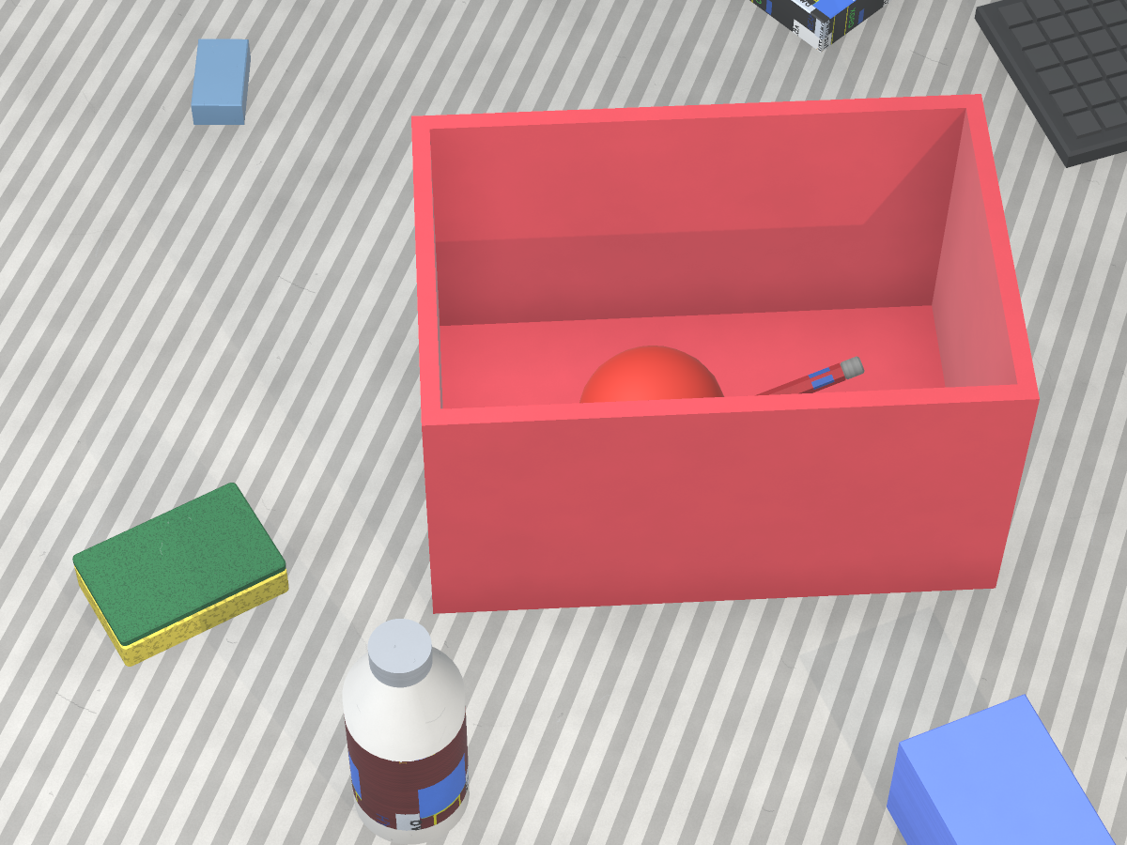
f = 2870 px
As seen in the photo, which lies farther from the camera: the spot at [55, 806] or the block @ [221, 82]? block @ [221, 82]
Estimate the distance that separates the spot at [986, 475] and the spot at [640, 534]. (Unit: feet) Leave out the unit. 0.6
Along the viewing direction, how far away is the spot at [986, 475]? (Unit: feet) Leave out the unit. 4.7
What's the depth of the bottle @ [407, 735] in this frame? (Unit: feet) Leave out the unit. 4.4
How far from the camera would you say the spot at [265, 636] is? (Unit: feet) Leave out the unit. 5.0
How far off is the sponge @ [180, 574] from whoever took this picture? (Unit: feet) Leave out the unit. 4.9
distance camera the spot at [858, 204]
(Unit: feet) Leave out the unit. 5.1
